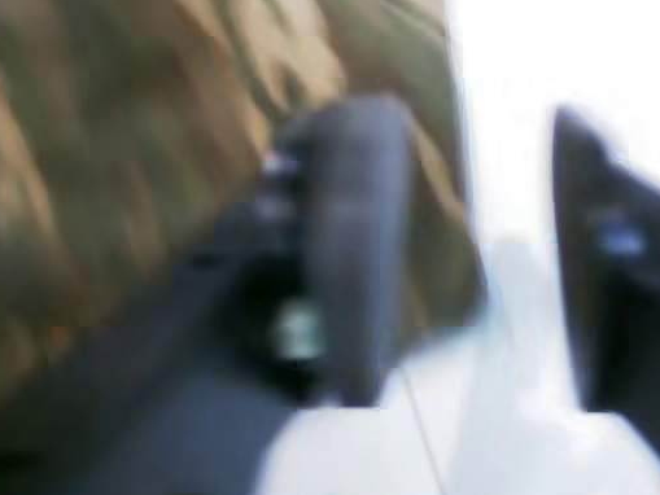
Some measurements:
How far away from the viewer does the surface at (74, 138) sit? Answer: The distance from the camera to the surface at (74, 138) is 199 millimeters.
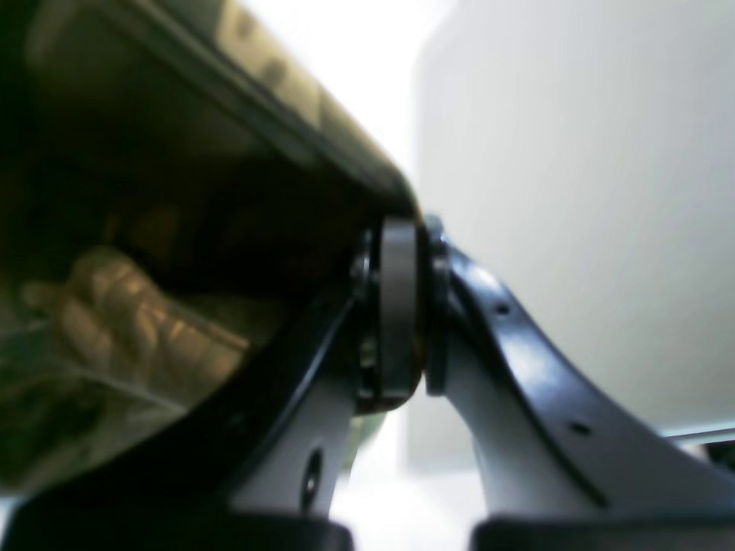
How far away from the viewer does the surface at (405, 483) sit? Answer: The distance from the camera to the surface at (405, 483) is 487 millimeters.
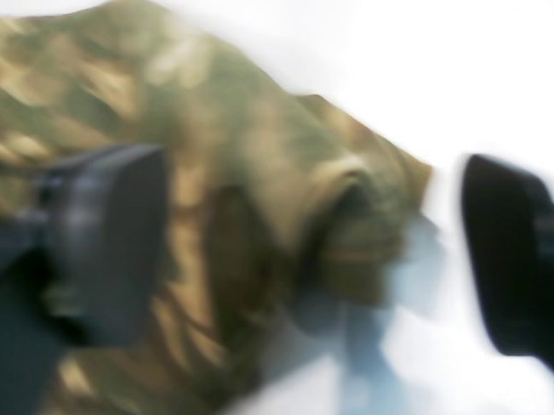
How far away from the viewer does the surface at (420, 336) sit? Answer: The distance from the camera to the surface at (420, 336) is 205 millimeters.
